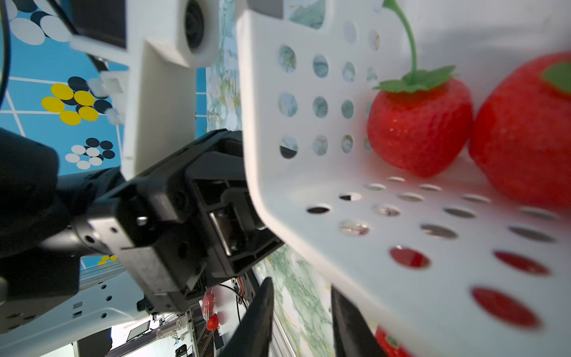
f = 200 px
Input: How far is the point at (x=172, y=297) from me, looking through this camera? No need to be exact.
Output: ~10 cm
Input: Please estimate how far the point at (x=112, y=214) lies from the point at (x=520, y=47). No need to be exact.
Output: ~16 cm
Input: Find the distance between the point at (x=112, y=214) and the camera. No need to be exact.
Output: ~8 cm
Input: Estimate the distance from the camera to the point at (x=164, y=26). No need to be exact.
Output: ~8 cm
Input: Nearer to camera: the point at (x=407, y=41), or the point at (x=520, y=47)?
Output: the point at (x=520, y=47)
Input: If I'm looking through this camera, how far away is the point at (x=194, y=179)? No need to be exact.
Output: ~10 cm
